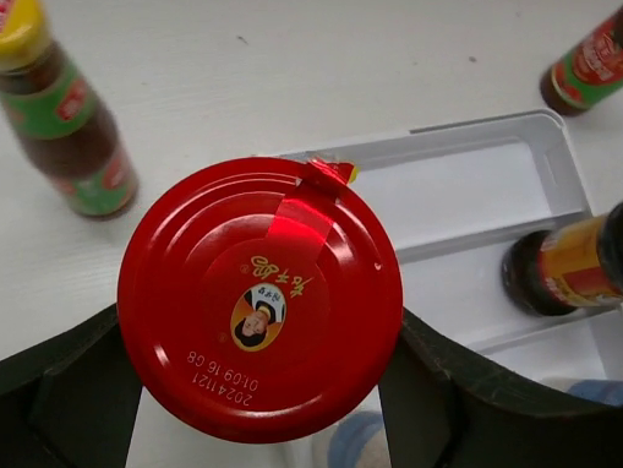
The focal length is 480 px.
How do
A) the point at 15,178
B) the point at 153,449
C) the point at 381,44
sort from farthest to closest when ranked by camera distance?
the point at 381,44 → the point at 15,178 → the point at 153,449

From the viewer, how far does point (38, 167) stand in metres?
0.248

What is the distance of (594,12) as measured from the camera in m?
0.488

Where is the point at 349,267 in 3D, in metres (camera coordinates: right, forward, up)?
(0.009, 0.112, -0.008)

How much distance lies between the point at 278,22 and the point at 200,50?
73 mm

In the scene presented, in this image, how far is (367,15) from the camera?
43.3 centimetres

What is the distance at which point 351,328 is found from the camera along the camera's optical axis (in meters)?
0.110

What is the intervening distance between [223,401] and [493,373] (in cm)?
5.5

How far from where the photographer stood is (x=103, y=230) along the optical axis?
337 mm

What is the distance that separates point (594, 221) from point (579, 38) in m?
0.252

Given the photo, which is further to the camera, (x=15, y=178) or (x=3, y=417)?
(x=15, y=178)

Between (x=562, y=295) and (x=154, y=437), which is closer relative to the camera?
(x=154, y=437)

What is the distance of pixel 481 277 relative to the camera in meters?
0.384

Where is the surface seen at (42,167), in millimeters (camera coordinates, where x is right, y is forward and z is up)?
(-144, 248, 36)

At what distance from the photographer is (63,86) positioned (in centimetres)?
20.2

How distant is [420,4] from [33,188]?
36.4 cm

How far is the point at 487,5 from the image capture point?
0.464m

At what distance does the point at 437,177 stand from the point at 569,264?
0.395 ft

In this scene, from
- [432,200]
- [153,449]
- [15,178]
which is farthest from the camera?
[432,200]

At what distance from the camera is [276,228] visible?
10.9 centimetres

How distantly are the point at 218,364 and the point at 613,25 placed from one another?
41.2cm

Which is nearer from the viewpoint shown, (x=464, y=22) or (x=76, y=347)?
(x=76, y=347)

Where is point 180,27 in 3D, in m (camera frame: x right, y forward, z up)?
(-0.107, 0.391, 0.169)
